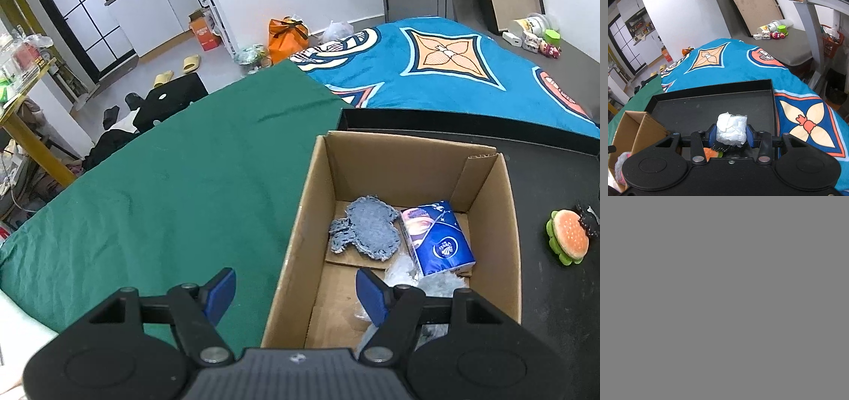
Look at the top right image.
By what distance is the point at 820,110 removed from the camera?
174 mm

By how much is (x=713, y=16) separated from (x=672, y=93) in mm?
1349

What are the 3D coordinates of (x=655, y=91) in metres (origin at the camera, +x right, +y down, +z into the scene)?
(-0.338, -0.033, 0.412)

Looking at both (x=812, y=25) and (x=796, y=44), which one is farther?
(x=796, y=44)

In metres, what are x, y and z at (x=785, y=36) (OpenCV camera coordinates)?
(0.283, -0.335, 0.477)

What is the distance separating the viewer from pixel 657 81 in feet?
1.52

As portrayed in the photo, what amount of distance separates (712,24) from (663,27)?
64.0 cm

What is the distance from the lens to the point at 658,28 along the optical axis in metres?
0.92

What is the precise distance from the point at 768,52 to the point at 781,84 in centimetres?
21.7

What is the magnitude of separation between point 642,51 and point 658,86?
2.31m

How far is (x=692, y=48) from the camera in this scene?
1.17 meters

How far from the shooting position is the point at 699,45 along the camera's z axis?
1317 mm

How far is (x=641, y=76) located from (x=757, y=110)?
286.7cm

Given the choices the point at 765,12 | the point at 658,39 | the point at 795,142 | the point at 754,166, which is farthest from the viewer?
the point at 658,39

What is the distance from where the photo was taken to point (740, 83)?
0.24 m

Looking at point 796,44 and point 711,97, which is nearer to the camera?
point 711,97

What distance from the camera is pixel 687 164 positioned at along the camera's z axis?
0.05 meters

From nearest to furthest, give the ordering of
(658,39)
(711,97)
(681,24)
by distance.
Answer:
(711,97) → (681,24) → (658,39)

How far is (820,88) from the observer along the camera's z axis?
442mm

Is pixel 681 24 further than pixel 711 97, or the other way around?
pixel 681 24

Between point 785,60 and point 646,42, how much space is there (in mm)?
2640

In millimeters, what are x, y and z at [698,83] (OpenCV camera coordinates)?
(-109, -50, 348)

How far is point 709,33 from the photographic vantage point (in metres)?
1.28
